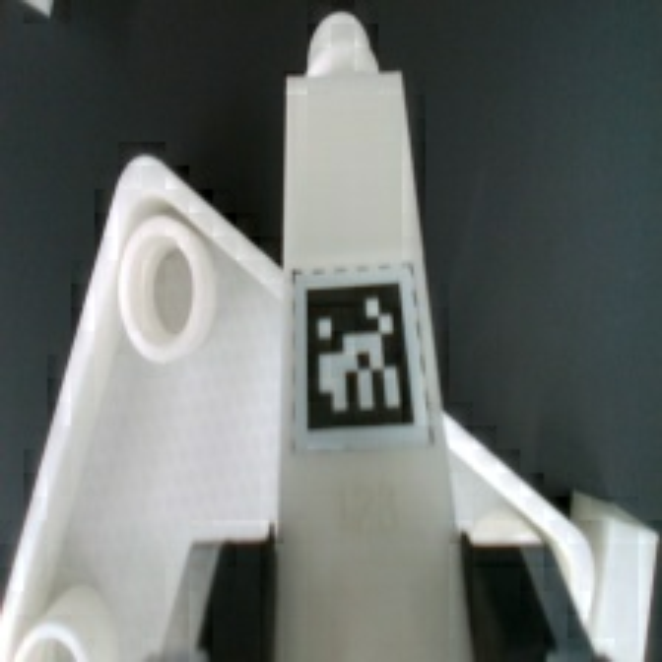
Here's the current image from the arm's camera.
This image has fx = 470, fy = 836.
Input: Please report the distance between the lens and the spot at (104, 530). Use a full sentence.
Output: Looking through the camera, the spot at (104, 530) is about 21.1 cm away.
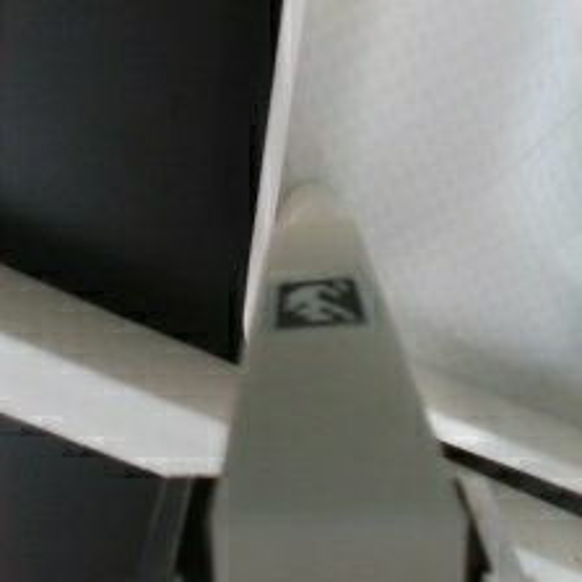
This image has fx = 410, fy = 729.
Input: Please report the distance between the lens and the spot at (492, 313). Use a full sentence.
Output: Looking through the camera, the spot at (492, 313) is about 19.4 cm away.
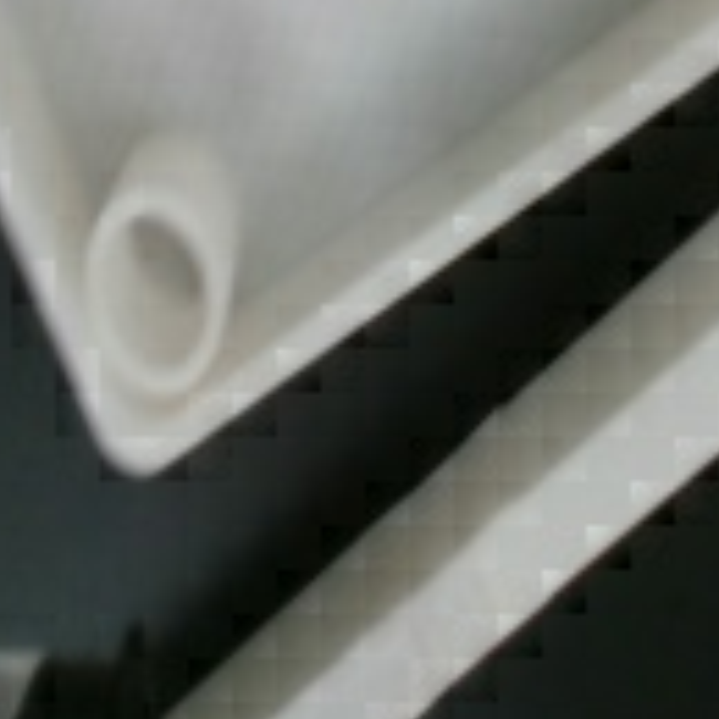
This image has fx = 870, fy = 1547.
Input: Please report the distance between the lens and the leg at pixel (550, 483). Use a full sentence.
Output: Looking through the camera, the leg at pixel (550, 483) is about 23.4 cm away.
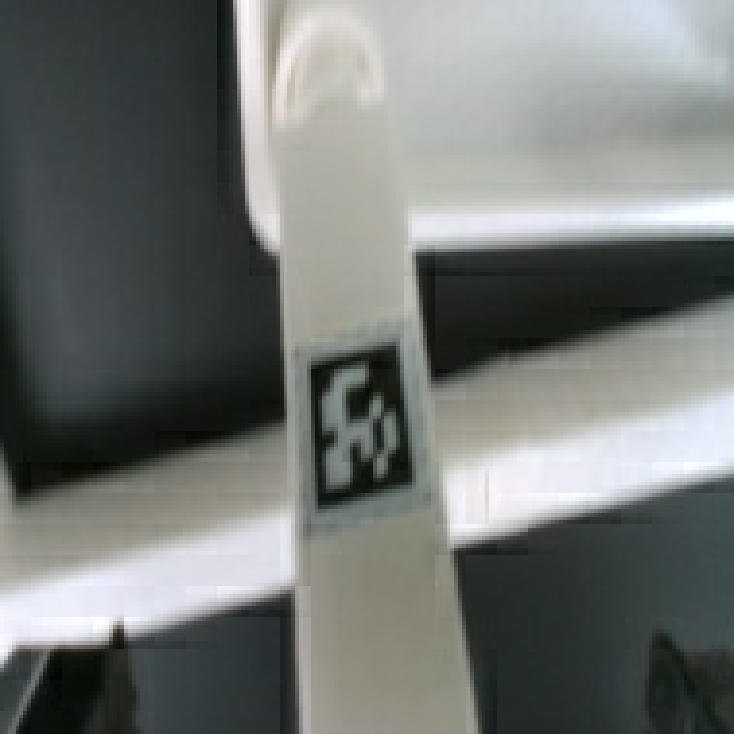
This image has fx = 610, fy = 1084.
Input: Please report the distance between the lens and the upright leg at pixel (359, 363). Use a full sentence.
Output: Looking through the camera, the upright leg at pixel (359, 363) is about 13.4 cm away.
